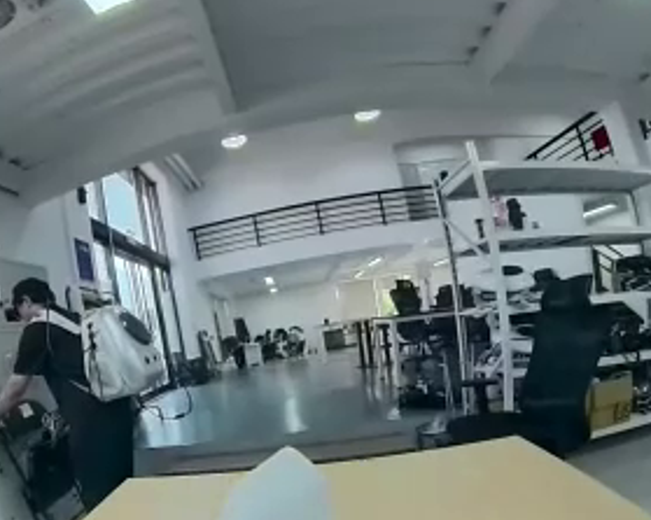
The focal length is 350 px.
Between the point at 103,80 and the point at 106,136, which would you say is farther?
the point at 106,136

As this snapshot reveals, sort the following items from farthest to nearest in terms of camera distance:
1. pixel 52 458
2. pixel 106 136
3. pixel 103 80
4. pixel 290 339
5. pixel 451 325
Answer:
pixel 290 339
pixel 451 325
pixel 106 136
pixel 103 80
pixel 52 458

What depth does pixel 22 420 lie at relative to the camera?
1.31m

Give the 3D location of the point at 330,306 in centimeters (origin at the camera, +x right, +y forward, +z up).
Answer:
(8.6, 581.2, -73.1)

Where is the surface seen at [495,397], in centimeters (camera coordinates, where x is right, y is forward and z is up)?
(126.0, 241.4, -88.6)

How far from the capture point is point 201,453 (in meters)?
2.26

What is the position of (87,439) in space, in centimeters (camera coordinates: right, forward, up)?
(-94.8, 107.4, -67.7)

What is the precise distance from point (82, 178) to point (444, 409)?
331.1cm

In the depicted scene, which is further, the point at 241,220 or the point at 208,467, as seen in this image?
the point at 241,220

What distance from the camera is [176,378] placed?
4.71 metres

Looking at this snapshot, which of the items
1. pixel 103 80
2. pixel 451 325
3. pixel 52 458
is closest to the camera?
pixel 52 458

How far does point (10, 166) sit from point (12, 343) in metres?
1.68

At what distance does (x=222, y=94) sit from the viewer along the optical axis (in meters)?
2.36

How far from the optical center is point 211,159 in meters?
5.87

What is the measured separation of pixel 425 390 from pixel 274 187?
4218 mm

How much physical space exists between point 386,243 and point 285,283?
1714 millimetres

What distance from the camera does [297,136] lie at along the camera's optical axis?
6.11 metres

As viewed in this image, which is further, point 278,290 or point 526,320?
point 278,290

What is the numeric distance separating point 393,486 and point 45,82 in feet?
8.79

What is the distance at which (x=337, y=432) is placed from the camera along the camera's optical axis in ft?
7.77

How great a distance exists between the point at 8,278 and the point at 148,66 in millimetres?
1569

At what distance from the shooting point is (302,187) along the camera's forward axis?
5.98 metres

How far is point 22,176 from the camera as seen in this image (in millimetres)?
2408
